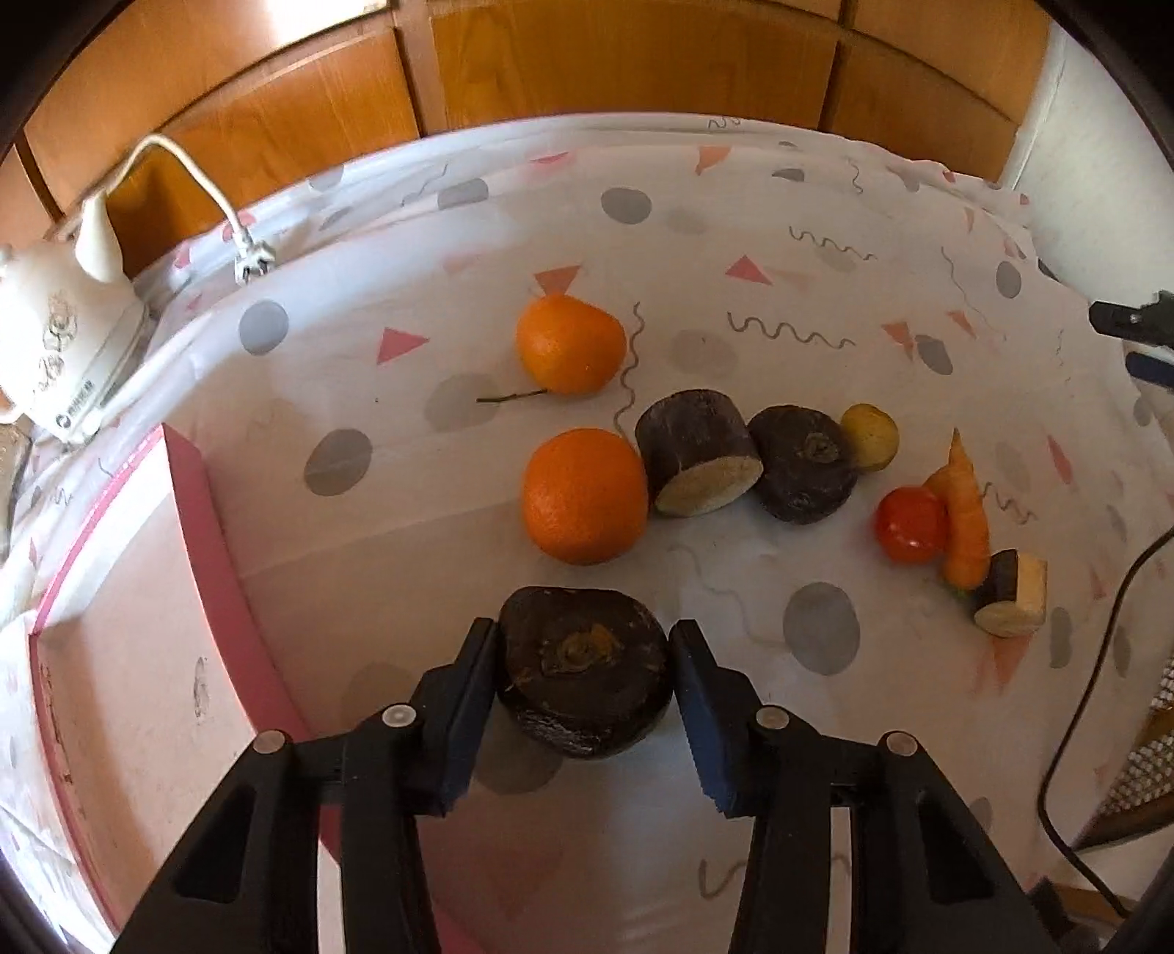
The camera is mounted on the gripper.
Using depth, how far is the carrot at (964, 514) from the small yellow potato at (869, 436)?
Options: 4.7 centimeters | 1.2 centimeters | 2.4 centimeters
4.7 centimeters
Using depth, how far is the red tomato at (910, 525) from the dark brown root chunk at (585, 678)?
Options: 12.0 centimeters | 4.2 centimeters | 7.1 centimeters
12.0 centimeters
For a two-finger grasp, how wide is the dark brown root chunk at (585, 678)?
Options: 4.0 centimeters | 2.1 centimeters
4.0 centimeters
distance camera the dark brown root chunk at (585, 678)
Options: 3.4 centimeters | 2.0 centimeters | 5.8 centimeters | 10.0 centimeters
10.0 centimeters
